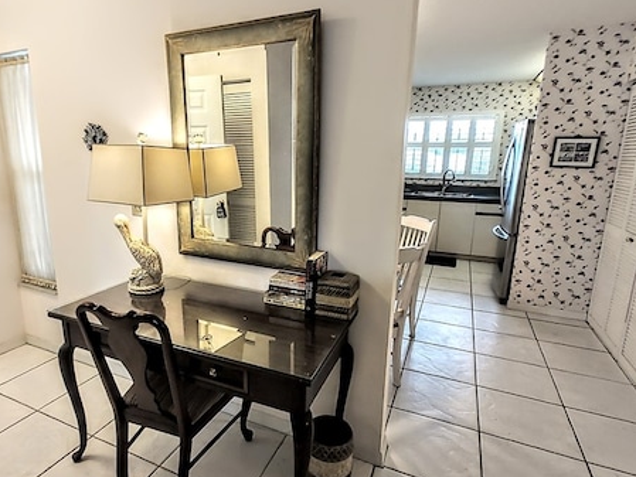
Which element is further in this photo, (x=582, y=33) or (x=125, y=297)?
(x=582, y=33)

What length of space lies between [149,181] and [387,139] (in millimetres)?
980

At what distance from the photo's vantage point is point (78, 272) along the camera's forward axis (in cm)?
229

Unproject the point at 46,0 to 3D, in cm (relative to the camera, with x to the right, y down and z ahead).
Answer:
(-156, -136, 196)

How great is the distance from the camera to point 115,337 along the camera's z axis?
130 cm

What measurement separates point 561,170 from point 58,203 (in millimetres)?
3881

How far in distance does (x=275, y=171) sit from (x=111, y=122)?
1060 millimetres

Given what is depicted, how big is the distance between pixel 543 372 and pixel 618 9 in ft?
8.35

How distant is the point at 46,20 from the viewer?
6.52ft

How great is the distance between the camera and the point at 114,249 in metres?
2.16

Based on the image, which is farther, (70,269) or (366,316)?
(70,269)

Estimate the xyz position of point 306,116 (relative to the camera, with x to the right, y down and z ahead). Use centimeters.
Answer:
(-6, -50, 154)

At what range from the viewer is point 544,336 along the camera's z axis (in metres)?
3.22

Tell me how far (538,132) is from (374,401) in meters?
2.82

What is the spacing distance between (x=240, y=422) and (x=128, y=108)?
1.80 meters

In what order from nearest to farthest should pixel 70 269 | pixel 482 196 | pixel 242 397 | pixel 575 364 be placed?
pixel 242 397 → pixel 70 269 → pixel 575 364 → pixel 482 196

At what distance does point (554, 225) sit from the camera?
3.47 m

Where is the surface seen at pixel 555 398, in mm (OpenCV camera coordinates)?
(1406, 959, 2415)

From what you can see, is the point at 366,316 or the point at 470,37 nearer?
the point at 366,316

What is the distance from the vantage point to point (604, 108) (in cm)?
319

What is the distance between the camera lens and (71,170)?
7.03ft

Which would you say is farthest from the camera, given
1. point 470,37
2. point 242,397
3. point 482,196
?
point 482,196

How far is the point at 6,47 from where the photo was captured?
213cm
